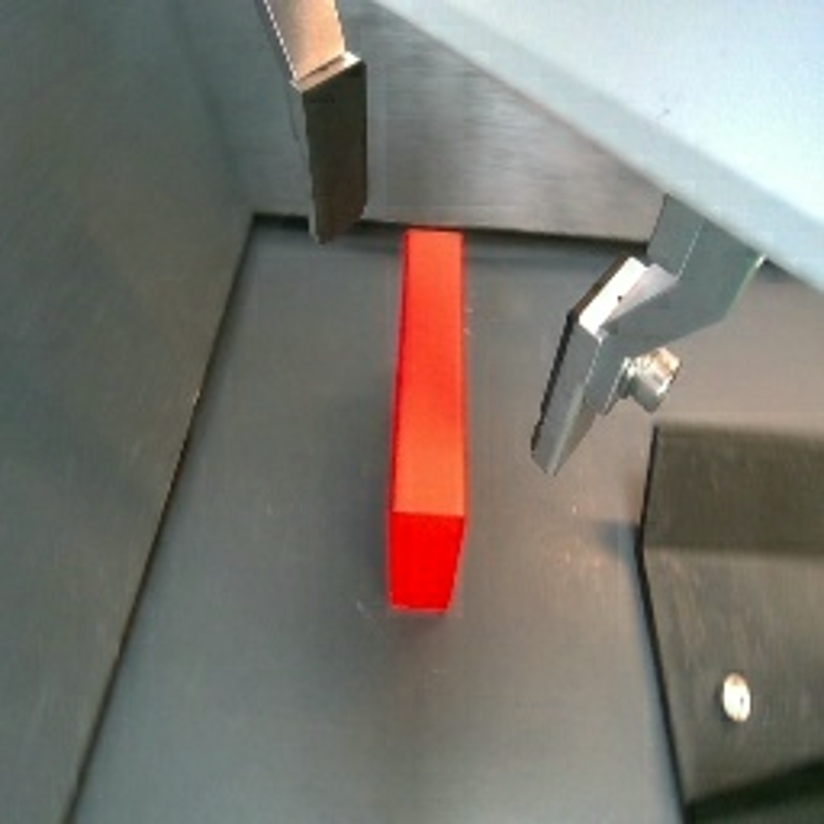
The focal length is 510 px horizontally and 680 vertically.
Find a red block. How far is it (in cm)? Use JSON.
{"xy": [426, 500], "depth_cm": 15.6}
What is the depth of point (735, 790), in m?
0.17
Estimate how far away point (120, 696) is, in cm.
18.7
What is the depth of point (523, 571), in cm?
21.3
